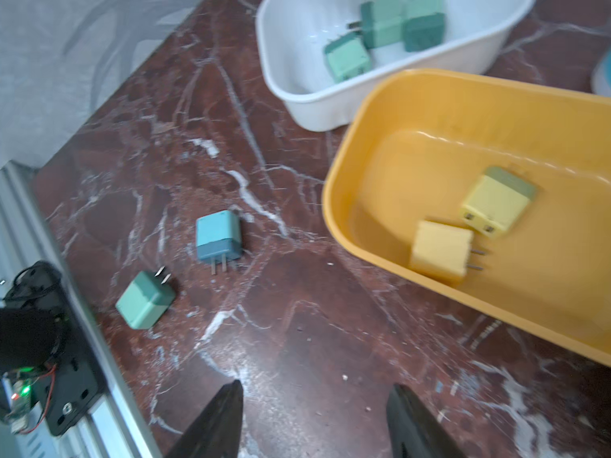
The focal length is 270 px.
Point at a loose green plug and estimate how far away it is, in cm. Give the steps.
Location: (144, 299)
Edge pixels: (129, 284), (164, 312)
Span in pixels = √((164 - 129)² + (312 - 284)²) = 45 px
Real span ≈ 4.6 cm
Depth = focal length × real span / span in pixels = 270 × 4.6 / 45 = 27.6 cm
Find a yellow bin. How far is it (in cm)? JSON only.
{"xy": [561, 291], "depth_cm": 21.6}
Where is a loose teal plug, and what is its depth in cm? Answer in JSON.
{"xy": [218, 241], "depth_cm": 27.8}
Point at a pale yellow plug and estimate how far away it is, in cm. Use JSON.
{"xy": [441, 251], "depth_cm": 22.1}
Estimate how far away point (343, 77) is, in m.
0.300
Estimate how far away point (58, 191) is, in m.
0.399
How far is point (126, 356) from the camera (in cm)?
30.0
